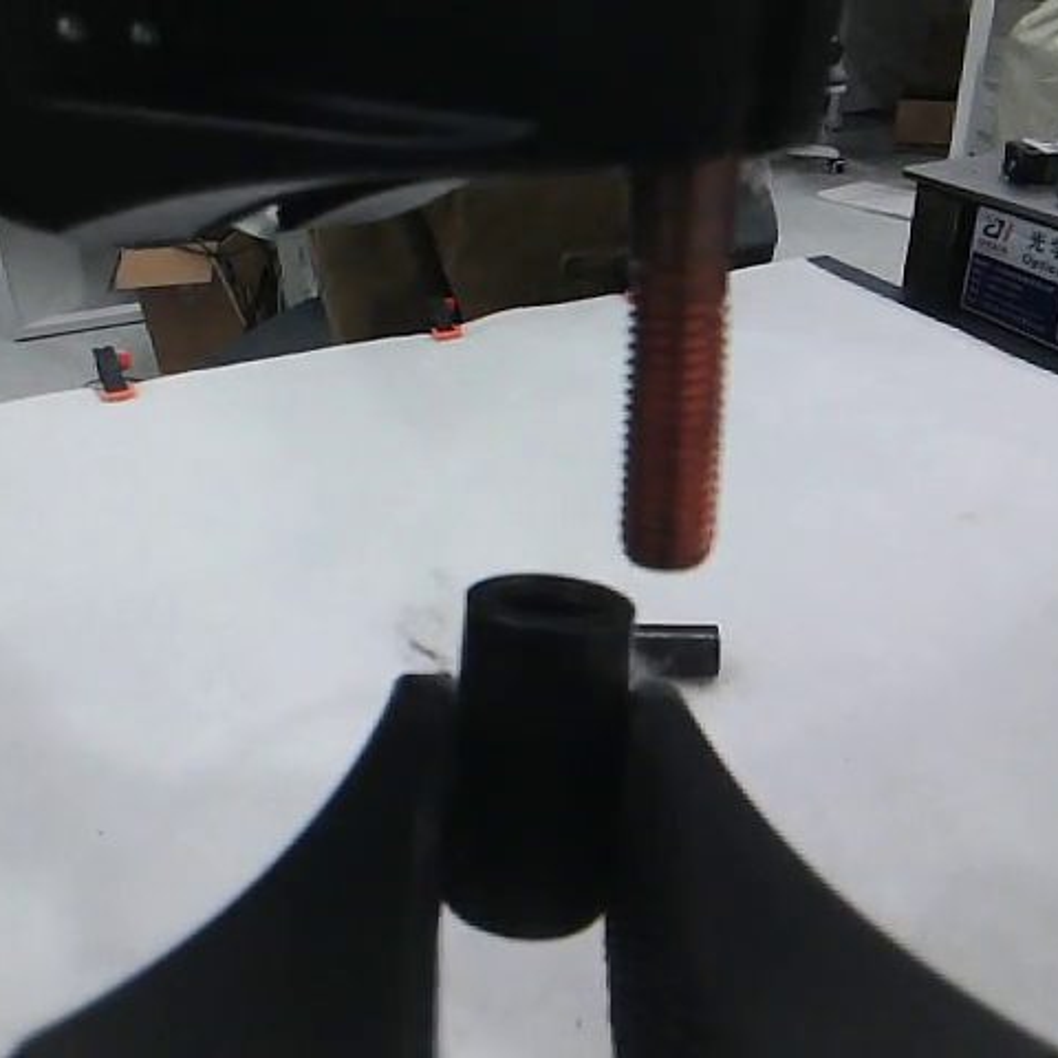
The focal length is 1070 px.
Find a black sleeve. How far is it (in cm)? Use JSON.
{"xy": [538, 752], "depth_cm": 10.5}
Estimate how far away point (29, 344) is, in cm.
262.6
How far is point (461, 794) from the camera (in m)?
0.092
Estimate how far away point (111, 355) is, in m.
0.615
